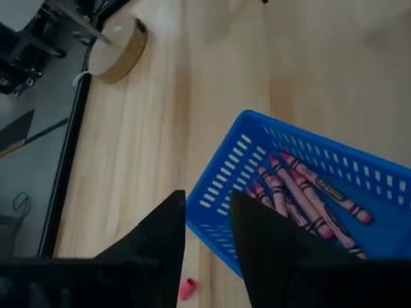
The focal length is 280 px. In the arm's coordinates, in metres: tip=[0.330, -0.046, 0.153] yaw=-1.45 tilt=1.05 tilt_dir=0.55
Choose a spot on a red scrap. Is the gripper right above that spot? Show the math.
Red scrap: at (186, 289)
Where the gripper would land: (319, 265)
Gap right in the image: about -0.125 m
Gap up in the image: about -0.009 m
Image right, in the arm's axes = (cos(yaw), sin(yaw)) = (cos(-1.45), sin(-1.45)) = (0.121, -0.993)
Image up, in the arm's axes = (-sin(yaw), cos(yaw)) = (0.993, 0.121)
Move = gap right * image right + gap up * image up = -0.125 * (0.121, -0.993) + (-0.009) * (0.993, 0.121) = (-0.024, 0.123) m
New position = tip + move = (0.330, -0.046) + (-0.024, 0.123) = (0.306, 0.077) m
Distance to move = sqrt((-0.024)^2 + 0.123^2) = 0.125 m
Lined up (within 0.02 m)? 0.125 >= 0.02, so no
